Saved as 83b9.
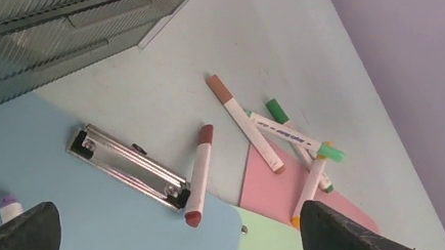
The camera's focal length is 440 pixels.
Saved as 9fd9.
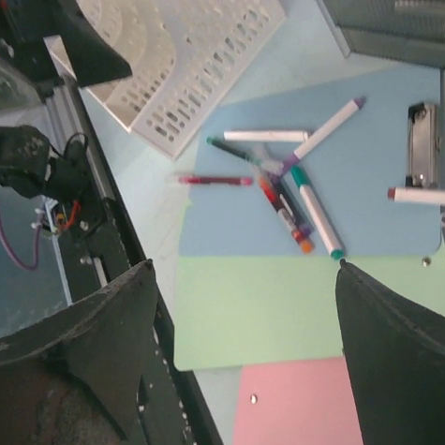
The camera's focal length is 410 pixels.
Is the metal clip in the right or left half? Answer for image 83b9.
left

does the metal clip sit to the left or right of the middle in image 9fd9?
right

